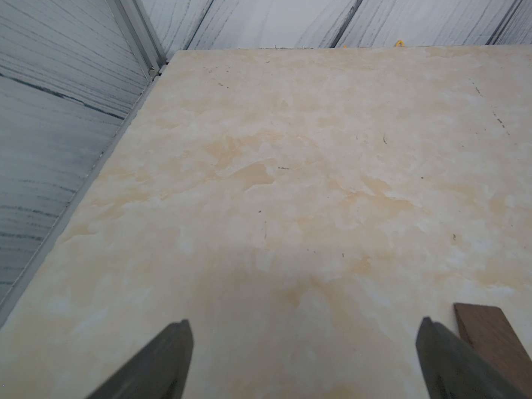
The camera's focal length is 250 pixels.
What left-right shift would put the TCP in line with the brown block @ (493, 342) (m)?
0.114 meters right or so.

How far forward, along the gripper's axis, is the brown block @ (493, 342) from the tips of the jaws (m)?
0.030 meters or so.

